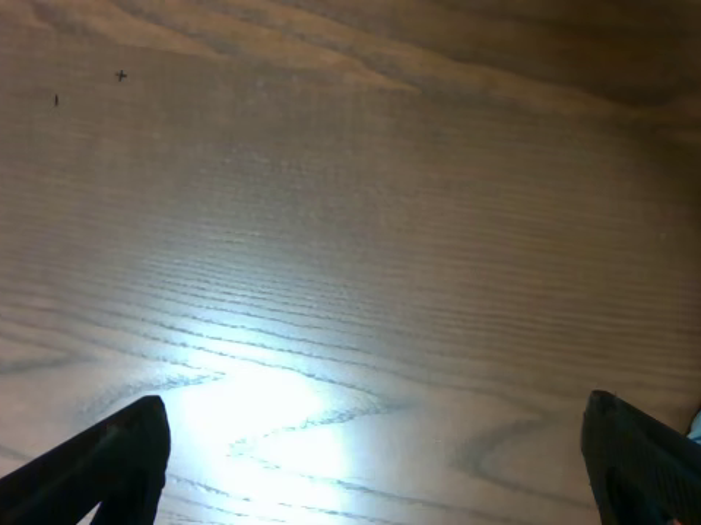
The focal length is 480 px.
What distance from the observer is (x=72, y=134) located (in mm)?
265

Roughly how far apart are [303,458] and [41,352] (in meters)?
0.166

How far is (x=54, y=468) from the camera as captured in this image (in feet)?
0.221

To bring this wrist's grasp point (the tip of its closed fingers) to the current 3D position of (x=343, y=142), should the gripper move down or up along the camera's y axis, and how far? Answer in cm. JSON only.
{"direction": "up", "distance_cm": 10.1}

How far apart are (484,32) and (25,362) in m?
0.323

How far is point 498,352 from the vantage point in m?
0.280

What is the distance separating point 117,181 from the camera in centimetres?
26.8

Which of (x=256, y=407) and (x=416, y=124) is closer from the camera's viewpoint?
(x=416, y=124)

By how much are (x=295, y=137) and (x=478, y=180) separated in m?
0.105

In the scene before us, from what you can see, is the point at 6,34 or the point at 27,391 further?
the point at 27,391

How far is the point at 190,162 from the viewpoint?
26.6 centimetres

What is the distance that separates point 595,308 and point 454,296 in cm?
8.5

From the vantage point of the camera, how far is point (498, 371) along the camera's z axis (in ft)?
0.923

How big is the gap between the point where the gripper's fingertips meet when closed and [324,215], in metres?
0.186

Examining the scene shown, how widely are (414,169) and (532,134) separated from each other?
6.9 centimetres

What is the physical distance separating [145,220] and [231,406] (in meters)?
0.119

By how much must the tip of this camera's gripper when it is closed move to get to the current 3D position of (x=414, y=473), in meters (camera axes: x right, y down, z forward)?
(0.036, 0.096, 0.197)

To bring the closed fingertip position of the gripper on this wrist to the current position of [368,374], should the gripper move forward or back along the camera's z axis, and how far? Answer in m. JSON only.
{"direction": "forward", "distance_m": 0.188}

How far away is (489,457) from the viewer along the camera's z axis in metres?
0.289

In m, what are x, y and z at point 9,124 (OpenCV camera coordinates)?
(-0.186, -0.076, 0.265)

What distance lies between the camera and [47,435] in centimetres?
29.2

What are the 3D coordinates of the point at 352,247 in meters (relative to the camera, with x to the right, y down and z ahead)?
(0.002, -0.009, 0.272)

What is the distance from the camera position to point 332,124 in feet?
0.858

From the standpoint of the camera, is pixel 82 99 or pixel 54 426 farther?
pixel 54 426

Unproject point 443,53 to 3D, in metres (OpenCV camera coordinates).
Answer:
(0.051, -0.114, 0.255)
